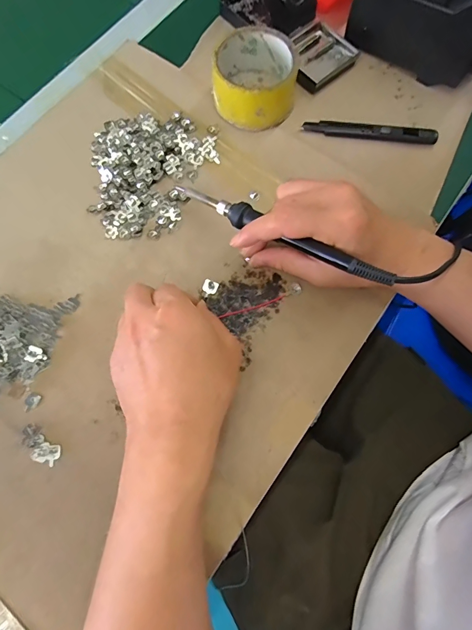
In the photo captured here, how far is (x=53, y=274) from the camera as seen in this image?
0.344 meters

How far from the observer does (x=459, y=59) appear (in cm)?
38.0

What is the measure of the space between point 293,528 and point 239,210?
302 millimetres

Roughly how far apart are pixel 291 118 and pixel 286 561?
450mm

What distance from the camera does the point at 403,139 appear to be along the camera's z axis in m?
0.388

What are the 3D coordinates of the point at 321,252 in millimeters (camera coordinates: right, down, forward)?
(66, -48, 285)

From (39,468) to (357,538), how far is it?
32.1 cm

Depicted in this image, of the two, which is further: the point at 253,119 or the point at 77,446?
the point at 253,119

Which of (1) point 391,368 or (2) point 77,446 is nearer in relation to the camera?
(2) point 77,446

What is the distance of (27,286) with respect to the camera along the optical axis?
341 millimetres

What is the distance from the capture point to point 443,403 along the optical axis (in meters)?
0.501

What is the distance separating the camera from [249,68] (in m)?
0.408

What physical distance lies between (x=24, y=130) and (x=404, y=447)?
1.885 ft

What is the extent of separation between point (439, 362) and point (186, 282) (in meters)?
0.468

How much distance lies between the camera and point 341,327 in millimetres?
338

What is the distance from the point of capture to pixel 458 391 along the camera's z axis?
2.017ft

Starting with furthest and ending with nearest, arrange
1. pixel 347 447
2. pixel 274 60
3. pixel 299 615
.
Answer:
pixel 347 447 > pixel 274 60 > pixel 299 615

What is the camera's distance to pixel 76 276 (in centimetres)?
34.4

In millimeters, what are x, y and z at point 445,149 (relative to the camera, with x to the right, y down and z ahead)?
(220, -173, 387)

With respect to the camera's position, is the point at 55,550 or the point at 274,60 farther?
the point at 274,60

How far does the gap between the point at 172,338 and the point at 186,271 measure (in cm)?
11.9

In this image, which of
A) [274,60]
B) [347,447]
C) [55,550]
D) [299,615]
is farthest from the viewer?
[347,447]

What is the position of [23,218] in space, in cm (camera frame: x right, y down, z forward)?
(-20.3, -9.2, 35.3)
